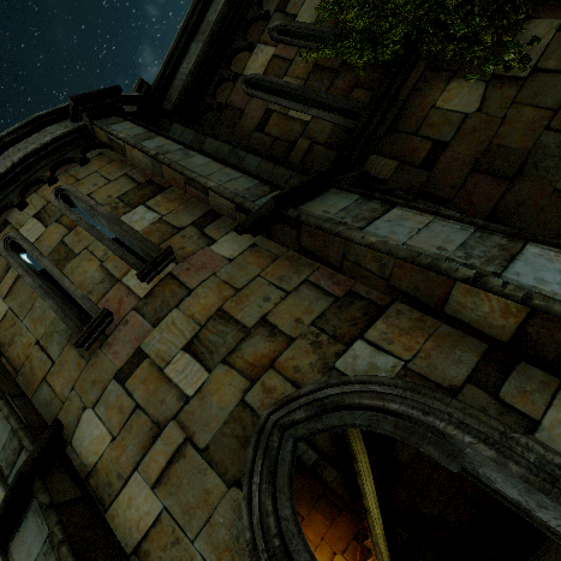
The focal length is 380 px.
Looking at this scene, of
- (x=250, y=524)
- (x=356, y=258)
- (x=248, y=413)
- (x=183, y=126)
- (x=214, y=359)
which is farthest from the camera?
(x=183, y=126)

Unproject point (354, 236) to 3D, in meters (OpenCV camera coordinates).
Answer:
(0.66, -0.39, 3.61)

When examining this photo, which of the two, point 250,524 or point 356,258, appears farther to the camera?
point 356,258

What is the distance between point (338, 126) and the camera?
20.2 ft

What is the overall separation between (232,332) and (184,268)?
44.3 inches

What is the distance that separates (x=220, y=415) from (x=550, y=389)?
2564 mm

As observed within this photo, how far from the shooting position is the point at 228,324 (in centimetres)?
377

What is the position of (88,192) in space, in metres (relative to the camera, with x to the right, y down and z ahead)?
(-2.82, -1.27, 5.48)

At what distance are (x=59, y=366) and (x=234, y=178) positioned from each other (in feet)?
10.4

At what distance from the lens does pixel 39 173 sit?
5.81 meters

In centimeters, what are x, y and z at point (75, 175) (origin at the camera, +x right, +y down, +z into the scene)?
(-319, -160, 580)

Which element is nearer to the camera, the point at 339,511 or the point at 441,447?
the point at 441,447

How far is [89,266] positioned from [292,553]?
3828 millimetres

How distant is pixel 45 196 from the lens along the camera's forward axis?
5567 mm

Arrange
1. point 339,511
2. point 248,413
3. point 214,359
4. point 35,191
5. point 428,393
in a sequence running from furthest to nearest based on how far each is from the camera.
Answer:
point 339,511
point 35,191
point 214,359
point 248,413
point 428,393

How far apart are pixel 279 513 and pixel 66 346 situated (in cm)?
298

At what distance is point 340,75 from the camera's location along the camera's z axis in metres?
6.32

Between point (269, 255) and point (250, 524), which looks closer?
point (250, 524)

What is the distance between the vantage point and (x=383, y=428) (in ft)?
10.2

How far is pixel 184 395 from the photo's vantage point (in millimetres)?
3440

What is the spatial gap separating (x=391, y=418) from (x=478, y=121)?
12.9ft

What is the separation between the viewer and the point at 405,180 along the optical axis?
5420 millimetres

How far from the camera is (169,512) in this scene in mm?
3021
